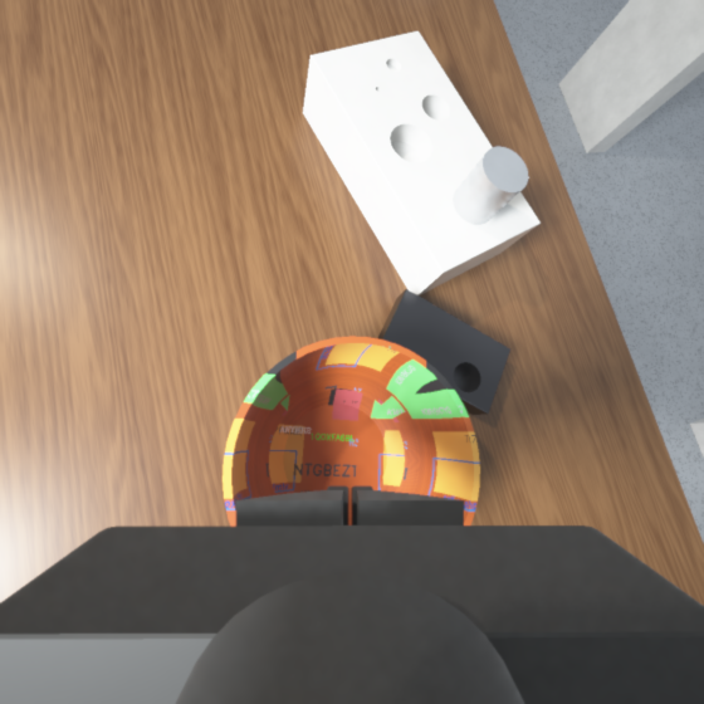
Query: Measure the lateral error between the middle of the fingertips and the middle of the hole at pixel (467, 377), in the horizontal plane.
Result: roughly 5 in
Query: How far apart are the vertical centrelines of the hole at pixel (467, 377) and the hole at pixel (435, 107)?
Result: roughly 8 in
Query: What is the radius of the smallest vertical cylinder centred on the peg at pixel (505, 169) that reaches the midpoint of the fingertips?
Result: roughly 8 in
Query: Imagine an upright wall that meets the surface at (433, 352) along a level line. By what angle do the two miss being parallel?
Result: roughly 90 deg
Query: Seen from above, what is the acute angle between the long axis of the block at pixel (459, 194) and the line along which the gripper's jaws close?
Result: roughly 59 deg
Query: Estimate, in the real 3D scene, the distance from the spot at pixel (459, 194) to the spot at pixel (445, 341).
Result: roughly 4 in
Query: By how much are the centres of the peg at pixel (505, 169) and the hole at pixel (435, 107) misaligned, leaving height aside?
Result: roughly 3 in
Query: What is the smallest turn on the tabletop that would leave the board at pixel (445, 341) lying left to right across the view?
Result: roughly 26 deg
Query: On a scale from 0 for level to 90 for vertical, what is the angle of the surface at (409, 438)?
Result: roughly 52 deg
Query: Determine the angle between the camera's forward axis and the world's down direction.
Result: roughly 19 deg
